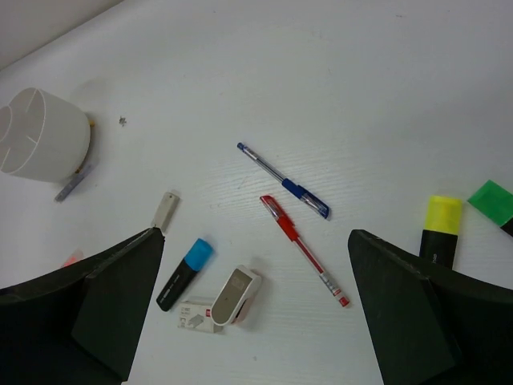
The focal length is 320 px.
Lateral shift needed to align the end effector with the beige-and-white correction tape? (in centimetres) A rough figure will do.
Best guess: 2 cm left.
Looking down the gripper's axis, how far ahead of the tips is the red pen? (in centimetres) A rough figure will do.
About 9 cm.
Sideways, where's the white eraser compared to the fingertips? (in centimetres) A rough figure will do.
Approximately 7 cm left.
Would the gripper still be short of the beige-and-white correction tape after advancing 3.5 cm in the direction it points? (yes/no)
yes
How far must I translate sideways so my jaws align with the green-capped marker? (in centimetres) A rough figure will do.
Should be 20 cm right.
